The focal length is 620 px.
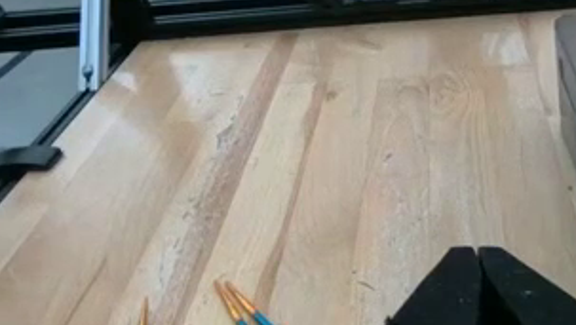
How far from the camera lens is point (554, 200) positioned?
1.246 feet

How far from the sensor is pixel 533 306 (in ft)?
0.244

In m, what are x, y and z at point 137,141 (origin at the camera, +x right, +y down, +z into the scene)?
(-0.122, -0.017, 0.552)

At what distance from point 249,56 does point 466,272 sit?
583 mm

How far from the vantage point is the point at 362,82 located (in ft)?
1.838

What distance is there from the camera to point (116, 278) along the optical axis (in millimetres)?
413

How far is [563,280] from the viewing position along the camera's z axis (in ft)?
1.066

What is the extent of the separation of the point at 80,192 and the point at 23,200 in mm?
44

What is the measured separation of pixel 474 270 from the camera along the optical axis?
0.293 feet

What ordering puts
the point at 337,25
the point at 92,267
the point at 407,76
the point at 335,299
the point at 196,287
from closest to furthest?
the point at 335,299 < the point at 196,287 < the point at 92,267 < the point at 407,76 < the point at 337,25

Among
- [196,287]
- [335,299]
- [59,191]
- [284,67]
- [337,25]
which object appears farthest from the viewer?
[337,25]

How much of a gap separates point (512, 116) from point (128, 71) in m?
0.400

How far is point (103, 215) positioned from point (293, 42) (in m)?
0.286

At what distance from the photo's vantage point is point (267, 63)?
0.630m

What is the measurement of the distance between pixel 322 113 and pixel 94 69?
0.837 feet

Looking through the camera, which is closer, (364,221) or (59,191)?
(364,221)

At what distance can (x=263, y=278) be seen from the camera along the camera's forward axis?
38.3cm

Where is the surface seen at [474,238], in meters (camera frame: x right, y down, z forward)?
(0.115, 0.047, 0.368)

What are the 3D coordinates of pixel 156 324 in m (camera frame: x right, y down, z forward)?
(-0.072, 0.092, 0.372)

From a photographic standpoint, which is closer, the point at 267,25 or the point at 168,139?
the point at 168,139

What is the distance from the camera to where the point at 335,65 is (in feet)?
1.965

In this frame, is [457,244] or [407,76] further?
[407,76]

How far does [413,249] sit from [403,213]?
3.6 cm
